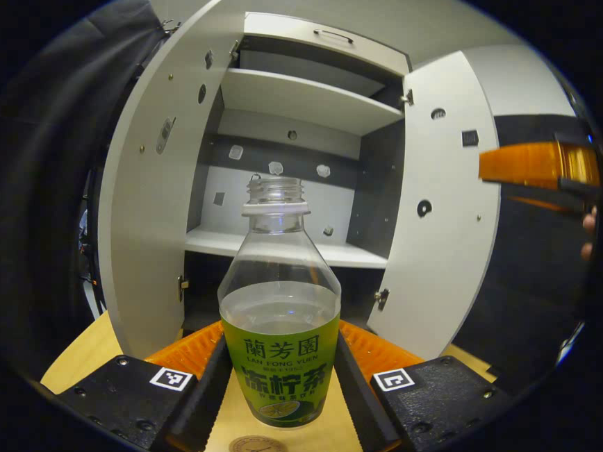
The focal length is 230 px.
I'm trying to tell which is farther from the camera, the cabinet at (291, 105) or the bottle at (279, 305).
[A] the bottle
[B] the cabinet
[B]

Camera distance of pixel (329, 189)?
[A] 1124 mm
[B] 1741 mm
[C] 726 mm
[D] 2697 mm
[C]

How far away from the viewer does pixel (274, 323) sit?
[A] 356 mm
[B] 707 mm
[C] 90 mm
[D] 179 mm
[C]

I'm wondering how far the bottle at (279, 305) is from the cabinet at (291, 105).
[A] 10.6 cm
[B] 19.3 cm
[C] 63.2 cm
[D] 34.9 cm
[C]

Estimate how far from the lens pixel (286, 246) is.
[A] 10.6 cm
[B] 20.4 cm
[A]

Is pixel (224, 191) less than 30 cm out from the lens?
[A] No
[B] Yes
[A]

